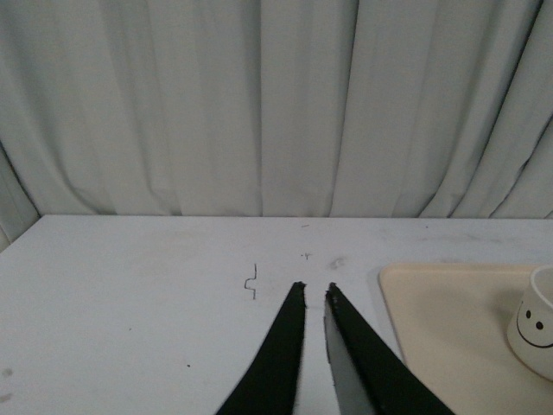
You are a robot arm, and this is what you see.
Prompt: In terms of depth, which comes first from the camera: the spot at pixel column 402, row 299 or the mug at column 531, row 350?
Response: the mug at column 531, row 350

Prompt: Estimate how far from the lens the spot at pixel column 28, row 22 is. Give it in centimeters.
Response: Close to 44.2 centimeters.

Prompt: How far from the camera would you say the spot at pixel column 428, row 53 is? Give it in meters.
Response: The depth is 0.447 meters.

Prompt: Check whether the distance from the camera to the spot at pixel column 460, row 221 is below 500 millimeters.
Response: Nope.

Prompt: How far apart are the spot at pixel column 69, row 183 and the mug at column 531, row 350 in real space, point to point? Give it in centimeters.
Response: It's about 69.1 centimeters.

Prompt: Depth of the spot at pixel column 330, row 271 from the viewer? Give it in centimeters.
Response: It's about 49.9 centimeters away.

